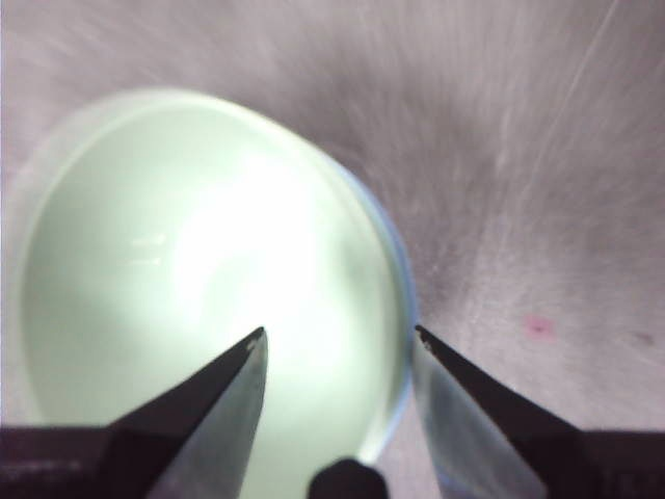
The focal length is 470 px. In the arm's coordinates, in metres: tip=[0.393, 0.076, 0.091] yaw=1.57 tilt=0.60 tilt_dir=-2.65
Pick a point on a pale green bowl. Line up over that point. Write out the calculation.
Pale green bowl: at (188, 226)
Where the gripper would land: (373, 334)
Offset right in the picture ≈ -0.082 m
Offset up in the picture ≈ 0.045 m
Picture right, in the arm's axes = (cos(yaw), sin(yaw)) = (cos(1.57), sin(1.57)) = (0.001, 1.000)
Picture up, in the arm's axes = (-sin(yaw), cos(yaw)) = (-1.000, 0.001)
Move = offset right × picture right + offset up × picture up = -0.082 × (0.001, 1.000) + 0.045 × (-1.000, 0.001) = (-0.045, -0.082) m
Goal = tip + move = (0.393, 0.076) + (-0.045, -0.082) = (0.348, -0.006) m
Distance to move = √((-0.045)² + (-0.082)²) = 0.094 m
Lined up already (within 0.02 m)? 0.094 ≥ 0.02, so no
